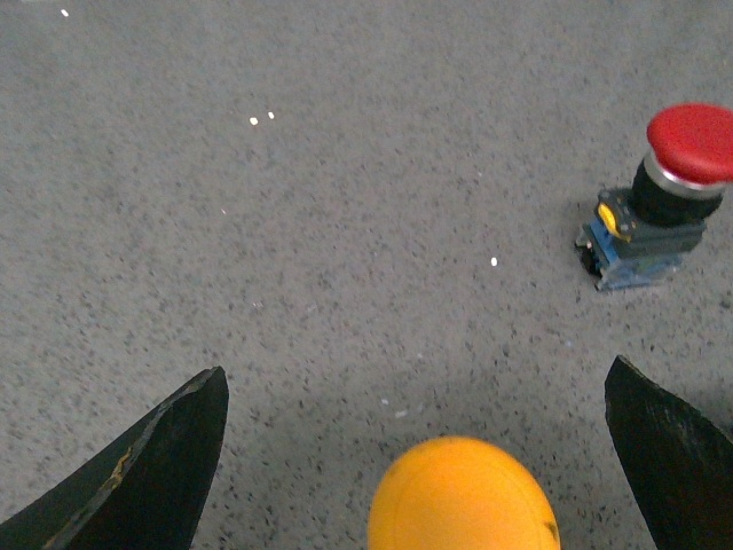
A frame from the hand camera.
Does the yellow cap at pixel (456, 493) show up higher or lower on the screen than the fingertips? The yellow cap at pixel (456, 493) is lower in the photo.
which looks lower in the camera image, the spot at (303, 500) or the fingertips The spot at (303, 500) is lower in the camera image.
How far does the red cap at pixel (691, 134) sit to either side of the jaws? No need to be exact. 11 cm right to line up with the red cap at pixel (691, 134).
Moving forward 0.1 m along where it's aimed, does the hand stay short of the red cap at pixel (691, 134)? no
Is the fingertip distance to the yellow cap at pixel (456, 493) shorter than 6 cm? yes
